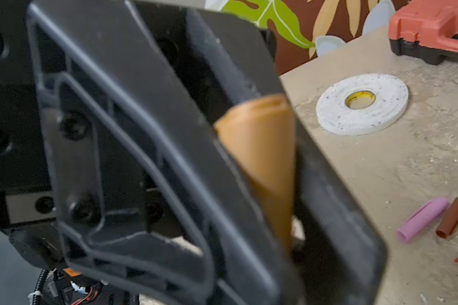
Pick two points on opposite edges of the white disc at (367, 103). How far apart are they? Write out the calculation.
True span ≈ 11.9 cm
Edges: (316, 109), (407, 99)
Apparent span = √((407 − 316)² + (109 − 99)²) = 92 px
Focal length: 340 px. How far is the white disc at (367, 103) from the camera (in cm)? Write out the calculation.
Distance from the camera = focal length × true span / apparent span = 340 × 11.9 / 92 = 44.0 cm
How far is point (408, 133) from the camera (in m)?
0.414
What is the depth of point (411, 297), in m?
0.292
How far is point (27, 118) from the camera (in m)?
0.086
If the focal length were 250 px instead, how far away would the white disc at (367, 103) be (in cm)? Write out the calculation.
Distance from the camera = focal length × true span / apparent span = 250 × 11.9 / 92 = 32.3 cm
